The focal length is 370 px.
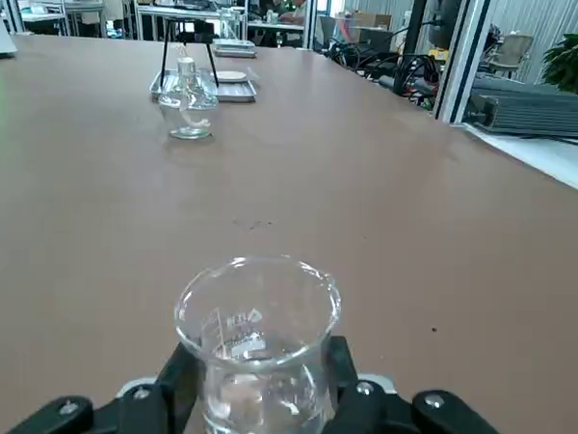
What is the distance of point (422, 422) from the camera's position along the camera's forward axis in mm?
95

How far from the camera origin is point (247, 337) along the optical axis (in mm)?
172

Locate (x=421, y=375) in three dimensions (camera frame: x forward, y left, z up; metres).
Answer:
(0.198, -0.071, -0.085)

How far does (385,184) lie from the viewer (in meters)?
0.421

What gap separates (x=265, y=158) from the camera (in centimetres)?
45.9

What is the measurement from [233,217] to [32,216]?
0.164 m

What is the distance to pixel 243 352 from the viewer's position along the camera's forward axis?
171 mm

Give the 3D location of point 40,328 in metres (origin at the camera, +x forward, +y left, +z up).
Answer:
(0.204, 0.138, -0.062)

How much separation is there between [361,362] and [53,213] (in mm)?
273

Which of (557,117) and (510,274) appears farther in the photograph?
(557,117)

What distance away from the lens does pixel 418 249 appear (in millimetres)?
308

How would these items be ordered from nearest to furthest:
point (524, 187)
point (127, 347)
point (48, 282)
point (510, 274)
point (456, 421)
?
1. point (456, 421)
2. point (127, 347)
3. point (48, 282)
4. point (510, 274)
5. point (524, 187)

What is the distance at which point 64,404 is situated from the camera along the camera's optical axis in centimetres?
9.8

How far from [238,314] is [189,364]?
0.045 metres

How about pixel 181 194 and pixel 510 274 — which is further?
pixel 181 194

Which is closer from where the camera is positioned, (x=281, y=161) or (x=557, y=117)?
(x=281, y=161)

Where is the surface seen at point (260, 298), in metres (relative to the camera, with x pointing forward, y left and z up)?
(0.172, 0.013, -0.038)

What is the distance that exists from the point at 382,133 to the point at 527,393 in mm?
465

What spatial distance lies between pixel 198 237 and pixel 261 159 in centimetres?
18.5

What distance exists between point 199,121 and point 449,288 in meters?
0.370

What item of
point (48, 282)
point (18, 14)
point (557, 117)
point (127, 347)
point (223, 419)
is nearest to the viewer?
point (223, 419)

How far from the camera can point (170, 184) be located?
375 millimetres

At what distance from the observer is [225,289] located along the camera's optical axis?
0.167 meters
